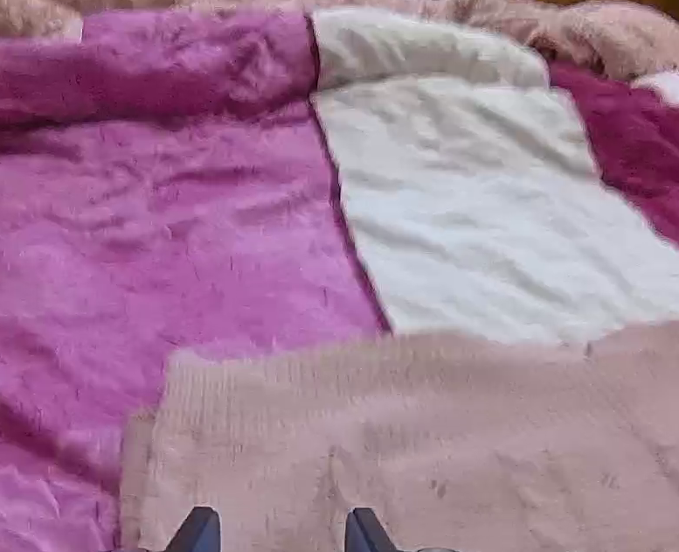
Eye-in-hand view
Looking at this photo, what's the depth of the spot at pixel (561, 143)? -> 64 cm
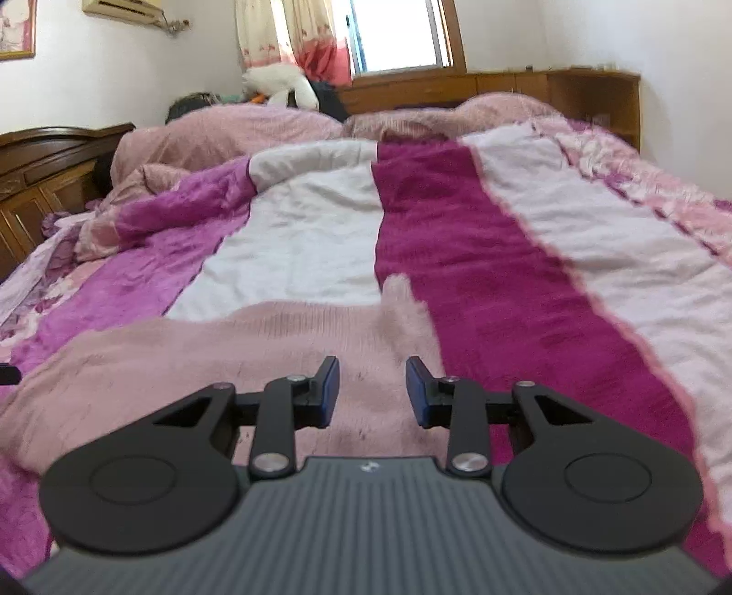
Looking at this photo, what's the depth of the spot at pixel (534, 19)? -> 193 cm
